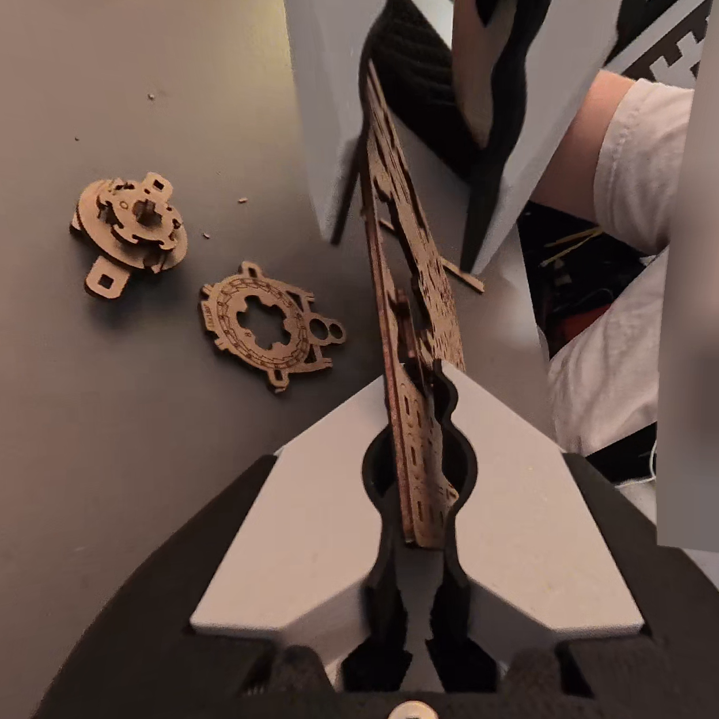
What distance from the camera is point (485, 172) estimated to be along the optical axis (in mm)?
122

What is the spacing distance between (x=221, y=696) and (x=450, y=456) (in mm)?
63

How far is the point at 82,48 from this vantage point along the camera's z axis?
197 millimetres

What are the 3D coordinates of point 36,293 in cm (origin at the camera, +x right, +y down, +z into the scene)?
(-9.0, -1.7, 15.2)

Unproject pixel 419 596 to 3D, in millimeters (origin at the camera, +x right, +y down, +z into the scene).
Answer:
(28, 107, 194)

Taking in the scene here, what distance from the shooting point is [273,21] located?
28.9 cm

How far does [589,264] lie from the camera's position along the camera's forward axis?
171.7 centimetres

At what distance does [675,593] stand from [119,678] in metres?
0.08

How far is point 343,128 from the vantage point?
10.9 centimetres

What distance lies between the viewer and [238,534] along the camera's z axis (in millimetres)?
79

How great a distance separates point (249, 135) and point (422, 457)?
19.2 centimetres

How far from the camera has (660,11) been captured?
0.62 metres

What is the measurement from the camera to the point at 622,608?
0.189 ft

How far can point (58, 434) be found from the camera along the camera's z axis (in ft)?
0.46

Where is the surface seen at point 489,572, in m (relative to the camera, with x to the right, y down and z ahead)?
(0.020, 0.033, 0.066)
